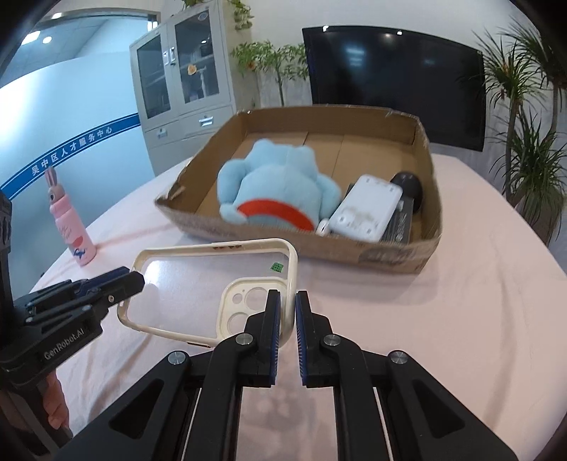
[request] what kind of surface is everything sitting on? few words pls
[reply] a pale pinkish-white tabletop
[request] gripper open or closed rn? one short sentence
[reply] The black gripper's fingers are slightly open, with a small gap between them.
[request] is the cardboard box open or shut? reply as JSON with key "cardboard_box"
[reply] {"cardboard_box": "open"}
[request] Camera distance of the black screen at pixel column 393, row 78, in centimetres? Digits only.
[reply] 83.7
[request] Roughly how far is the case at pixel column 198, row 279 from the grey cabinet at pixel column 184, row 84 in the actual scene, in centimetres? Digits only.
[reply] 132.7
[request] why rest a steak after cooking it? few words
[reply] so it keeps its juices
